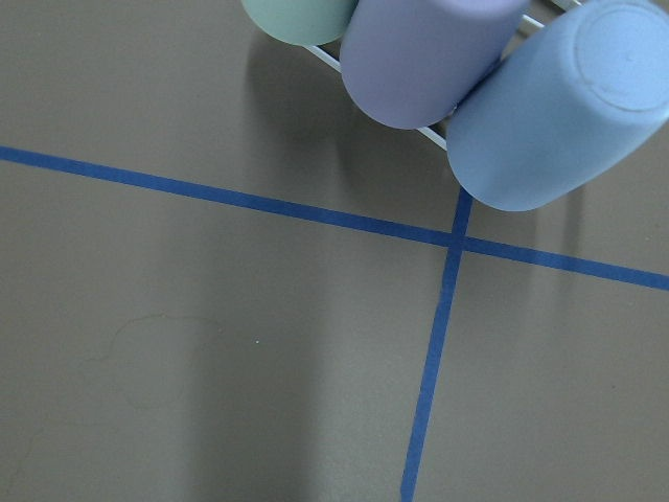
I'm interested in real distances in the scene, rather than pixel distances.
The segment joining the spot at (79,392) and the spot at (620,259) has a length of 39.4 cm.
The segment joining the spot at (191,141) and the spot at (376,323) has a length of 18.5 cm.
The segment joining the spot at (407,297) and the spot at (163,460) has a length of 21.0 cm.
The spot at (453,109) has a depth from the camera of 27.1 cm.
The spot at (191,141) appears at a camera distance of 34.5 cm.
The spot at (79,392) sits 34.9 cm from the camera.
From the viewpoint of this photo, the spot at (407,297) is 33.9 cm away.
The spot at (163,460) has a depth from the camera of 34.7 cm.
